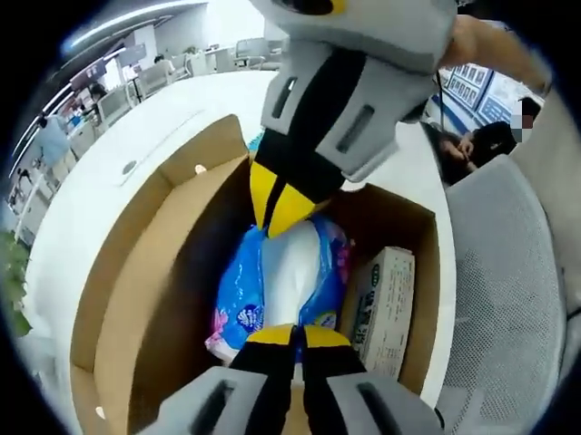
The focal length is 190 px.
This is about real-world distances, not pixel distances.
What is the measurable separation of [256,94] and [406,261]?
20.81 inches

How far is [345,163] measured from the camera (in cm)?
8.2

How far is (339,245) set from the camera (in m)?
0.137

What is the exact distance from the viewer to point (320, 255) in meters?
0.129

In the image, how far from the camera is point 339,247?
0.136 metres

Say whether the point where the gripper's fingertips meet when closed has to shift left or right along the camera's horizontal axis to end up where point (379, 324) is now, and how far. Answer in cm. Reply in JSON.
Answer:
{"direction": "right", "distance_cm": 5.4}

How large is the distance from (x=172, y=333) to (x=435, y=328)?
0.160 m

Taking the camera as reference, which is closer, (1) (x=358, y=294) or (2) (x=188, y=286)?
(2) (x=188, y=286)

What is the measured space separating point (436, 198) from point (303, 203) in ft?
0.915

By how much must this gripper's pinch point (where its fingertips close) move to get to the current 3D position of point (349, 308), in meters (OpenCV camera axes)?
(0.048, 0.015, 0.036)

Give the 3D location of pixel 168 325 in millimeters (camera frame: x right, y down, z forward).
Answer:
(-79, 54, 87)

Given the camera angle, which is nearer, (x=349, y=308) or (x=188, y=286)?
(x=188, y=286)

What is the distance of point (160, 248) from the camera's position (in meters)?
0.112

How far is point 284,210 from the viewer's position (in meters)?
0.106

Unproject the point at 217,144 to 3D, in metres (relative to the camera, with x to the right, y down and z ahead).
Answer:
(-0.072, -0.080, 0.143)

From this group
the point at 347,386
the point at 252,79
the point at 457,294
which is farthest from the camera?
the point at 252,79

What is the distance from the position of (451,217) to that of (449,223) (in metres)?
0.040

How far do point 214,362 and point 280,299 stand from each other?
0.098 m

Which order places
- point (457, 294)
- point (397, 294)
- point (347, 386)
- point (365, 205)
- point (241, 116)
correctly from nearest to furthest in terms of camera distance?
point (347, 386)
point (397, 294)
point (365, 205)
point (457, 294)
point (241, 116)

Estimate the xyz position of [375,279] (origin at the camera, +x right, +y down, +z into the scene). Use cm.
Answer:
(5.7, 3.2, 13.2)

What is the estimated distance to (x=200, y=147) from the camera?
0.498 ft

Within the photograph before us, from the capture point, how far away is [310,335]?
90mm

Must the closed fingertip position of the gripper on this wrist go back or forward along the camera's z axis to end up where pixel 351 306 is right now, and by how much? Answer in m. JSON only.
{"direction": "forward", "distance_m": 0.036}

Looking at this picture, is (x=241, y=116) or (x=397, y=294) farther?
(x=241, y=116)

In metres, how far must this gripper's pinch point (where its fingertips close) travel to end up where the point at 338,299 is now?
0.030

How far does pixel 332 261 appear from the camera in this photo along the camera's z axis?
12.9cm

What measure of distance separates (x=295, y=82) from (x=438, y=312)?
0.151m
